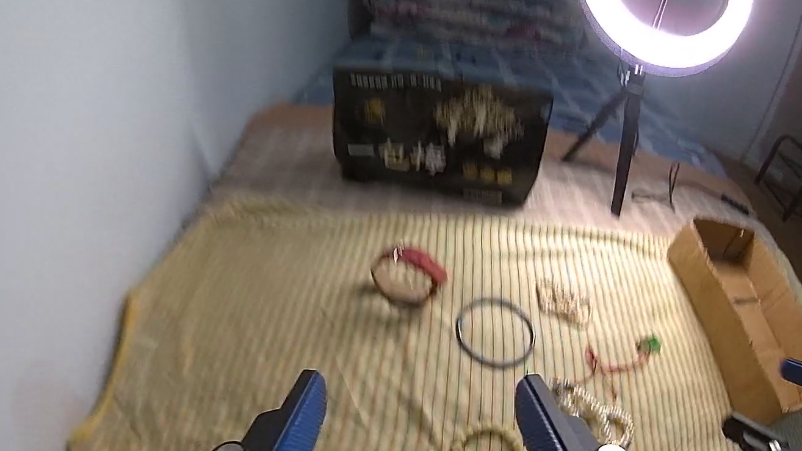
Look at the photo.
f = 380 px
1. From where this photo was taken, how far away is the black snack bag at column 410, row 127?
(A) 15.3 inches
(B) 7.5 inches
(A) 15.3 inches
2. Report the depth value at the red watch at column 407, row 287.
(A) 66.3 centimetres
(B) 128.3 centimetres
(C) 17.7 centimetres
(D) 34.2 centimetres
(D) 34.2 centimetres
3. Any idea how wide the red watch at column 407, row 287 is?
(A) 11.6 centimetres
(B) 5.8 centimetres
(B) 5.8 centimetres
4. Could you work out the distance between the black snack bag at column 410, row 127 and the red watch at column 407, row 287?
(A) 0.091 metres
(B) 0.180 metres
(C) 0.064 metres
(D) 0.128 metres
(B) 0.180 metres
